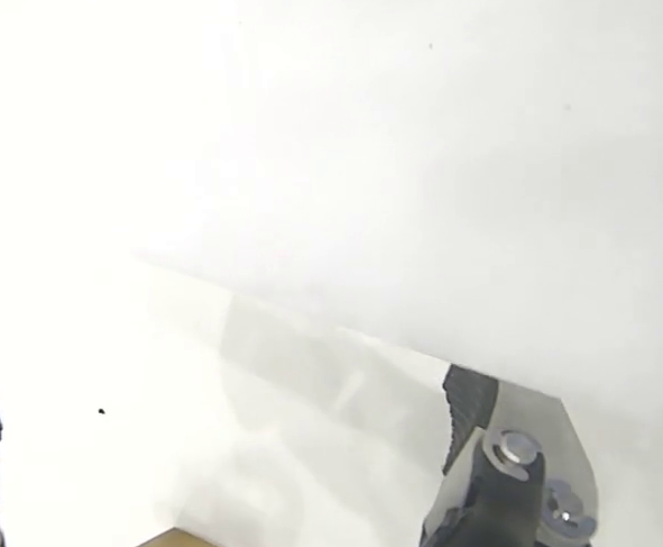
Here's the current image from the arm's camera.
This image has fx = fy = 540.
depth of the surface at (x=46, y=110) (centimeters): 24.2
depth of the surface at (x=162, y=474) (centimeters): 20.4
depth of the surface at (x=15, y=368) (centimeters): 24.7
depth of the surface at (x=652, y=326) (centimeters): 13.9
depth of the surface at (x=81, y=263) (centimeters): 22.8
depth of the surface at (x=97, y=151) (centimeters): 22.5
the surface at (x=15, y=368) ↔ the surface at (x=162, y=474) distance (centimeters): 10.7
